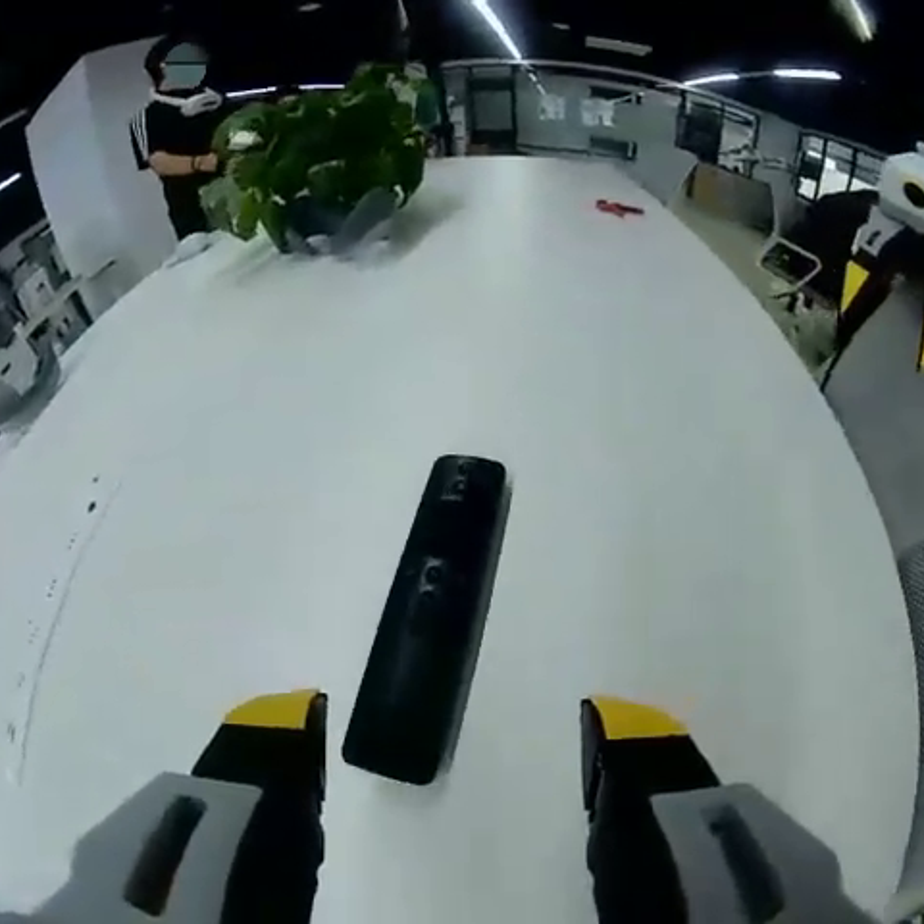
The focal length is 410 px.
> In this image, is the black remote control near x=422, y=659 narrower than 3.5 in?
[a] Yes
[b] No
[a] Yes
